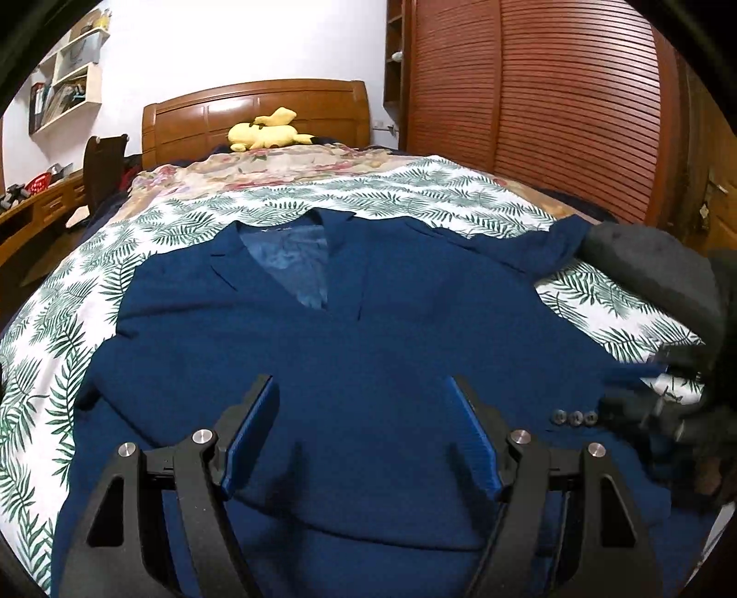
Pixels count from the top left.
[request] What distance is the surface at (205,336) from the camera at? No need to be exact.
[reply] Roughly 21 centimetres.
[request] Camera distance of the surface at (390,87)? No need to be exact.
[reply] Roughly 146 centimetres.
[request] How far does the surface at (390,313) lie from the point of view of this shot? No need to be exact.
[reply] Roughly 26 centimetres.
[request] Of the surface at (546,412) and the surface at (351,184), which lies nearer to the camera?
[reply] The surface at (546,412).
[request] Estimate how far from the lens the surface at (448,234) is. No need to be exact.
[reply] Roughly 38 centimetres.
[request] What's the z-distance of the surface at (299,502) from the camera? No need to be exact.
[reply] Roughly 12 centimetres.
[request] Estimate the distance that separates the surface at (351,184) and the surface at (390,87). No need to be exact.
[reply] Roughly 139 centimetres.
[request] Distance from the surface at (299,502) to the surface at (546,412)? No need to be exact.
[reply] Roughly 17 centimetres.
